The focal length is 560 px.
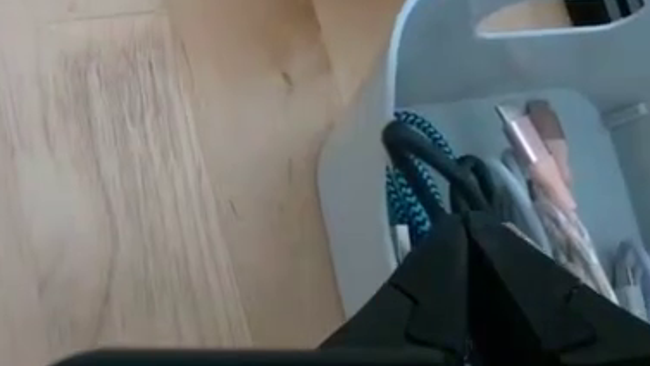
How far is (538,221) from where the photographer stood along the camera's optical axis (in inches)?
6.32

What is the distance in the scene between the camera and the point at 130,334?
0.157 meters

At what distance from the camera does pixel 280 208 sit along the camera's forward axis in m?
0.174

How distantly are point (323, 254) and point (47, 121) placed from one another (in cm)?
8.4

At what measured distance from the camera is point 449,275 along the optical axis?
0.076 meters

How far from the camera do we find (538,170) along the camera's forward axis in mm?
163

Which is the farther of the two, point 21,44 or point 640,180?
point 640,180

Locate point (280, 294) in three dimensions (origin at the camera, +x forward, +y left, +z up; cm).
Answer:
(16.9, 1.2, -3.2)

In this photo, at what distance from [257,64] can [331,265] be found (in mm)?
67

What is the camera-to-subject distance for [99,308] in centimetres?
15.6

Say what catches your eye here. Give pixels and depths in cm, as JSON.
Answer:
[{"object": "grey bin", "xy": [609, 135], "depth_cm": 20.5}, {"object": "rose-coloured plug", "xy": [531, 144], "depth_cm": 16.5}]

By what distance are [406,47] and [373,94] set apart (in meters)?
0.024

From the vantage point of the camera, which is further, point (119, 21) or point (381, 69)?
point (119, 21)

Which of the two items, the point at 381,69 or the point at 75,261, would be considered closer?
the point at 381,69

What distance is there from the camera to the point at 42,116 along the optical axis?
16.1cm

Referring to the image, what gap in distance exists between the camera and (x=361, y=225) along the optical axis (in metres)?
0.136

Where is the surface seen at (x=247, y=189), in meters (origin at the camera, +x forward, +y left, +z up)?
(0.172, 0.022, -0.002)

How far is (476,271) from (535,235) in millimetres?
85
